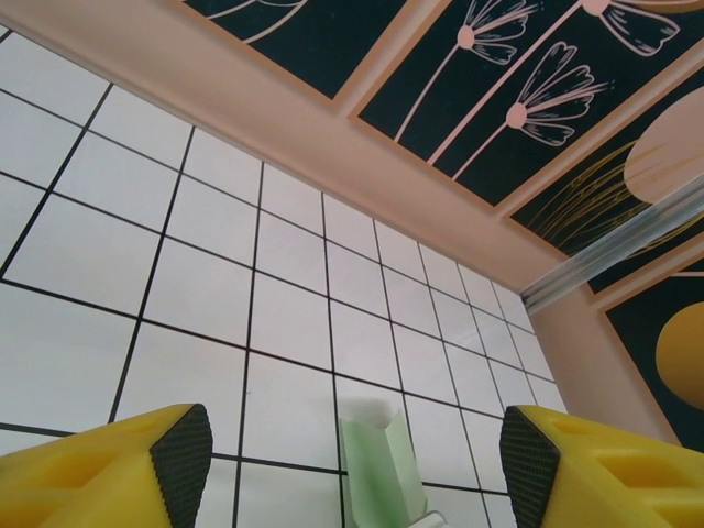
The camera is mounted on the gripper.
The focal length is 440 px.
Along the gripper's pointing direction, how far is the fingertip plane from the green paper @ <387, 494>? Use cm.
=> 20.5
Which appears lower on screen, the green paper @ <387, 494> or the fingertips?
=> the green paper @ <387, 494>
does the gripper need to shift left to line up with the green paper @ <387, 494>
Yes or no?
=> no
